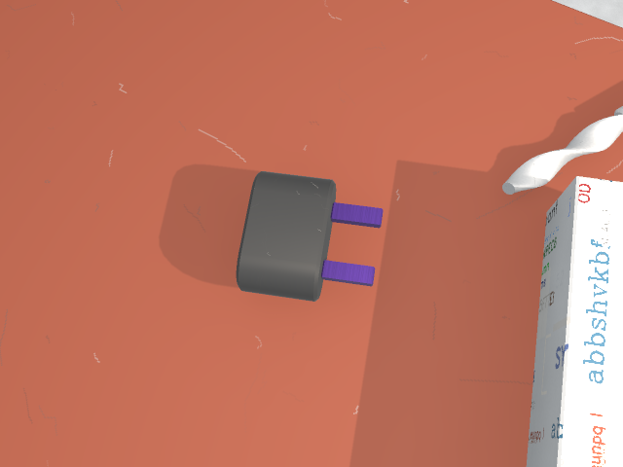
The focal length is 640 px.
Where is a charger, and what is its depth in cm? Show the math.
Position in the image: (297, 237)
Edges: (301, 298), (318, 178)
Apparent span = sqrt((318 - 301)**2 + (298 - 178)**2) = 121 px
Physical span ~ 4.3 cm
Depth = focal length * physical span / apparent span = 640 * 4.3 / 121 = 22.7 cm
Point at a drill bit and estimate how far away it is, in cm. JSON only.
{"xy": [558, 159], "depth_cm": 23.8}
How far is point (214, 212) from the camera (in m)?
0.252
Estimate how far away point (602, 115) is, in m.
0.252
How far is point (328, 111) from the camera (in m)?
0.261
